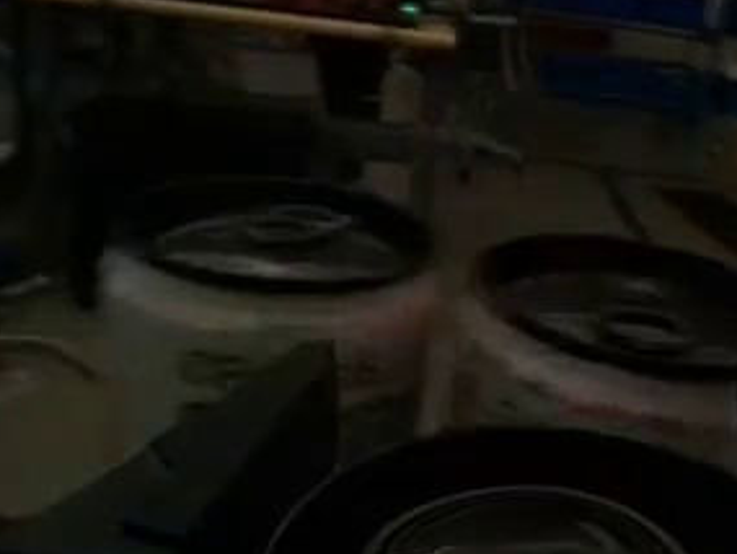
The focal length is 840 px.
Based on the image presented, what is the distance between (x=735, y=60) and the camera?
443.1cm

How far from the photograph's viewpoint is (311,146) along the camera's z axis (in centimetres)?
242.9

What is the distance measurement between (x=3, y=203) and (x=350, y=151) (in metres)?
1.195

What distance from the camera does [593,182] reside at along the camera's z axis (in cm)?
416.0

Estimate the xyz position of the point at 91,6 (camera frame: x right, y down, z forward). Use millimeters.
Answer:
(-745, -734, 2309)

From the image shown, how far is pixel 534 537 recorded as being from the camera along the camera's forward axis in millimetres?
106

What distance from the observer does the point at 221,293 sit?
0.128 metres

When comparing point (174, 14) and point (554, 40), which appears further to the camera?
point (554, 40)

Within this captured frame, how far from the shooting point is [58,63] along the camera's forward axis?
2.649 m

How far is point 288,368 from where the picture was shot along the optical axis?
9.6 cm

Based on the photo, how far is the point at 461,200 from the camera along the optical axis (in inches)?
143.17

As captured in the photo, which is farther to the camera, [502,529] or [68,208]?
[68,208]

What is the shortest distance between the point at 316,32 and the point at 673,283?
2.195 metres

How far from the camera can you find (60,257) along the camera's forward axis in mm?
2507

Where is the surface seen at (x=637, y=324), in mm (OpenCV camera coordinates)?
(41, 7, 126)

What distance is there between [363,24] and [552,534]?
2.240m

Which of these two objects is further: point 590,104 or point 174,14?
point 590,104

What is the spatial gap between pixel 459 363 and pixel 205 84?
8.624ft

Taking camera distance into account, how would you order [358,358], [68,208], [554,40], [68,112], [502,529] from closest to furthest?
1. [502,529]
2. [358,358]
3. [68,112]
4. [68,208]
5. [554,40]

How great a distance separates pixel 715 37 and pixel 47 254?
3688 millimetres

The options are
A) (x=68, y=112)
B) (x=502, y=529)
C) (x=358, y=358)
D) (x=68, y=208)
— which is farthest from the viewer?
(x=68, y=208)

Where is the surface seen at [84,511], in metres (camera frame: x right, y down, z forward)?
(-0.021, 0.017, 0.066)

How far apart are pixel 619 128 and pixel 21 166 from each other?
9.921ft
